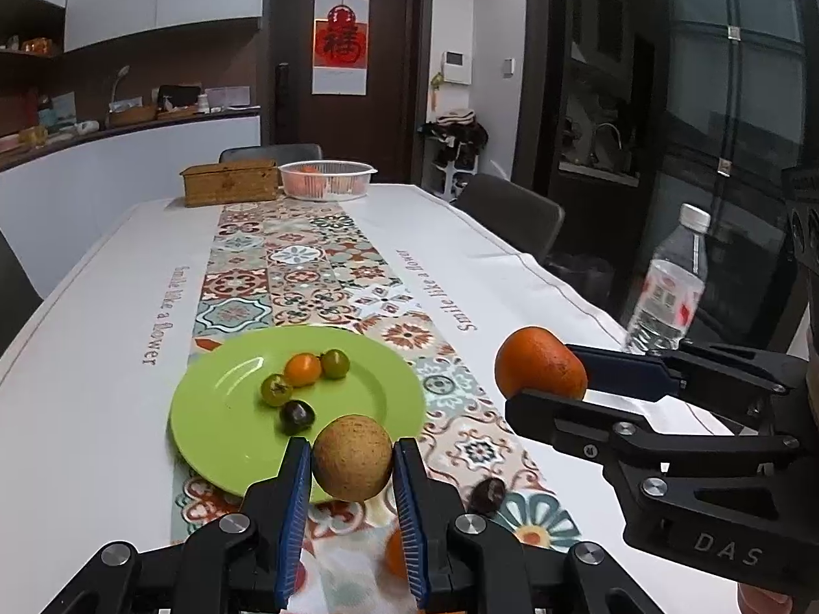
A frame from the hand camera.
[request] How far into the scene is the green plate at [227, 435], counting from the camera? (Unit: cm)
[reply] 31.1 centimeters
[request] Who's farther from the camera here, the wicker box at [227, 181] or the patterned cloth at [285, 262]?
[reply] the wicker box
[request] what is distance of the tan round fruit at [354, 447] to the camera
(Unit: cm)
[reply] 11.5 centimeters
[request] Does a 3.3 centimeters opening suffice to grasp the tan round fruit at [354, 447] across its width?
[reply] yes
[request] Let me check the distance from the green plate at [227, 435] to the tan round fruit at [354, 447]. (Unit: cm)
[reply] 22.5 centimeters
